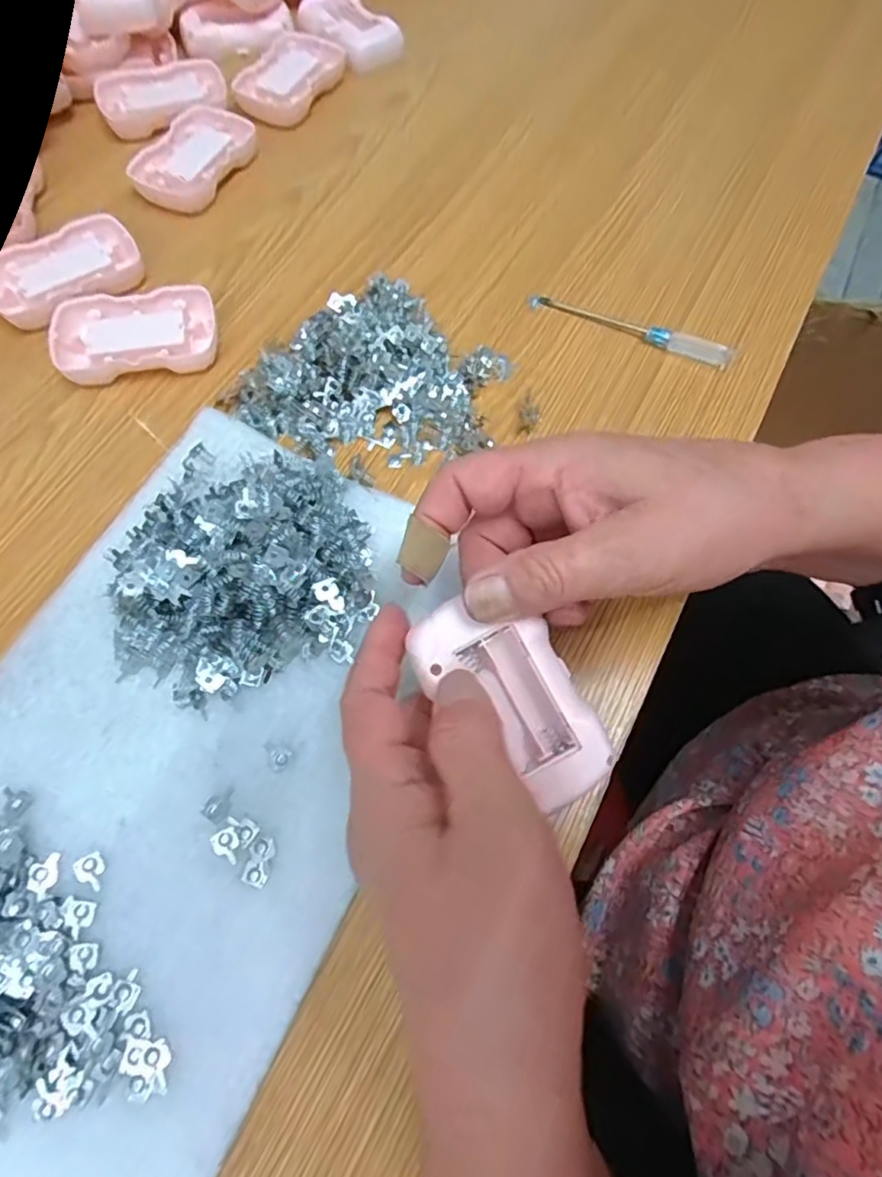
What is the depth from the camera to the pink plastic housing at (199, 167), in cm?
40.0
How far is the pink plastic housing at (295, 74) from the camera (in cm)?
43.8
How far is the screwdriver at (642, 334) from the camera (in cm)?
35.9
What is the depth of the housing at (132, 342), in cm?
33.7
